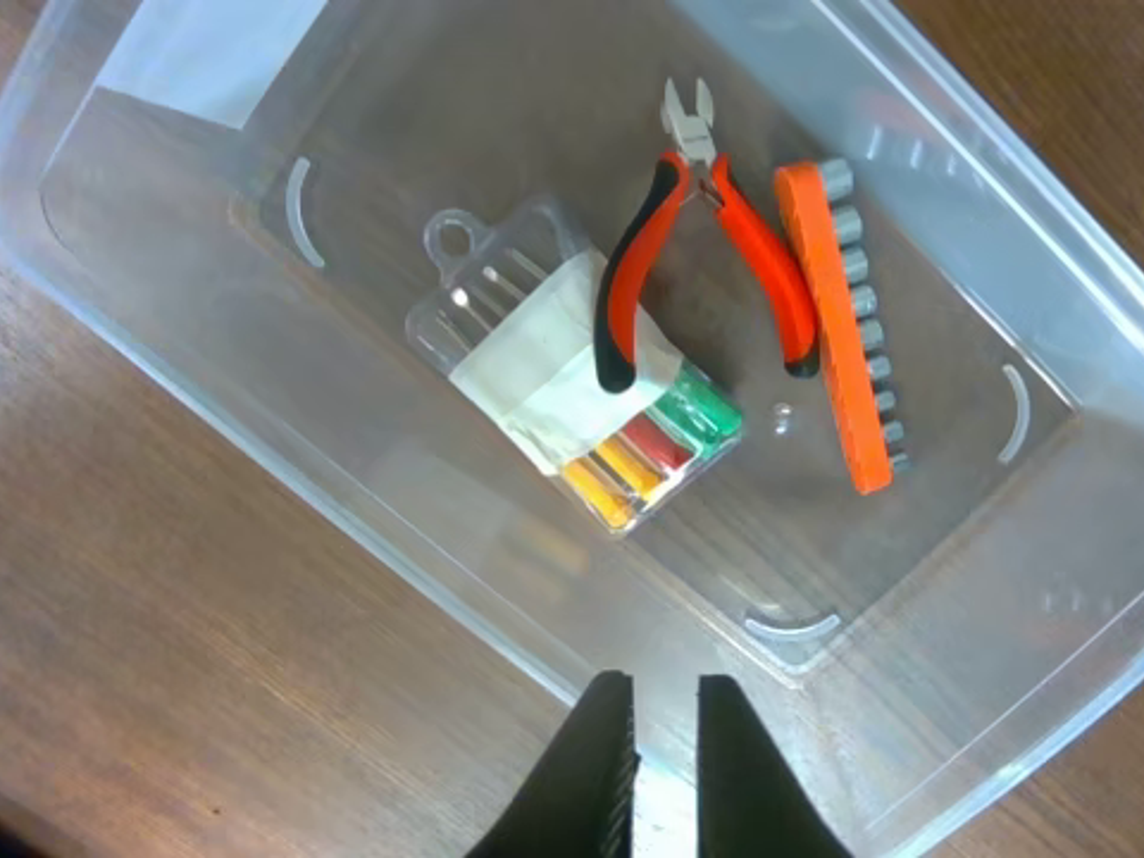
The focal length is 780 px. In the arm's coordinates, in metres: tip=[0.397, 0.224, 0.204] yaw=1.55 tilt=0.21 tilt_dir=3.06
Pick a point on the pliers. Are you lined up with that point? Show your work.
Pliers: pixel (694, 168)
Going straight down, the gripper lands at: (655, 416)
Error right in the image ≈ 0.014 m
Error up in the image ≈ 0.084 m
Image right, in the arm's axes = (cos(yaw), sin(yaw)) = (cos(1.55), sin(1.55)) = (0.021, 1.000)
Image up, in the arm's axes = (-sin(yaw), cos(yaw)) = (-1.000, 0.021)
Move = error right × image right + error up × image up = 0.014 × (0.021, 1.000) + 0.084 × (-1.000, 0.021) = (-0.084, 0.016) m
New position = tip + move = (0.397, 0.224) + (-0.084, 0.016) = (0.313, 0.240) m
Distance to move = √((-0.084)² + 0.016²) = 0.086 m
Lined up (within 0.02 m)? 0.086 ≥ 0.02, so no
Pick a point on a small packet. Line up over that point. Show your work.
Small packet: pixel (620, 444)
Going straight down, the gripper lands at: (655, 416)
Error right in the image ≈ -0.012 m
Error up in the image ≈ -0.011 m
Image right, in the arm's axes = (cos(yaw), sin(yaw)) = (cos(1.55), sin(1.55)) = (0.021, 1.000)
Image up, in the arm's axes = (-sin(yaw), cos(yaw)) = (-1.000, 0.021)
Move = error right × image right + error up × image up = -0.012 × (0.021, 1.000) + (-0.011) × (-1.000, 0.021) = (0.011, -0.012) m
New position = tip + move = (0.397, 0.224) + (0.011, -0.012) = (0.408, 0.212) m
Distance to move = √(0.011² + (-0.012)²) = 0.016 m
Already lined up (within 0.02 m)? 0.016 < 0.02, so yes
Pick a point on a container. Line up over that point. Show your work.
Container: pixel (232, 144)
Going straight down, the gripper lands at: (655, 416)
Error right in the image ≈ -0.154 m
Error up in the image ≈ 0.094 m
Image right, in the arm's axes = (cos(yaw), sin(yaw)) = (cos(1.55), sin(1.55)) = (0.021, 1.000)
Image up, in the arm's axes = (-sin(yaw), cos(yaw)) = (-1.000, 0.021)
Move = error right × image right + error up × image up = -0.154 × (0.021, 1.000) + 0.094 × (-1.000, 0.021) = (-0.097, -0.152) m
New position = tip + move = (0.397, 0.224) + (-0.097, -0.152) = (0.300, 0.072) m
Distance to move = √((-0.097)² + (-0.152)²) = 0.180 m
Already lined up (within 0.02 m)? 0.180 ≥ 0.02, so no
